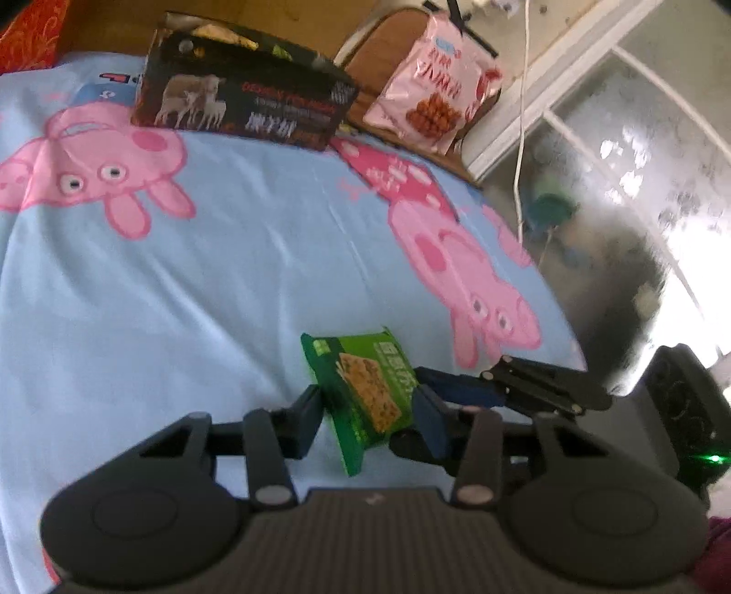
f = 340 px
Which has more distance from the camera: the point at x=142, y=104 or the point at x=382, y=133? Probably the point at x=382, y=133.
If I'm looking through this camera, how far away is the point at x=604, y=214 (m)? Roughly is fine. That's 0.56 m.
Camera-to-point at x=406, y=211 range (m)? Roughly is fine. Its depth is about 0.35 m.
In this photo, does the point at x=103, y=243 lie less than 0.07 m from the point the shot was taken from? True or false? false
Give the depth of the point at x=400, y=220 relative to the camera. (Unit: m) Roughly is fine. Around 0.33 m.
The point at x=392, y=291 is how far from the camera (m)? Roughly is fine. The point at x=392, y=291 sits about 0.26 m away.
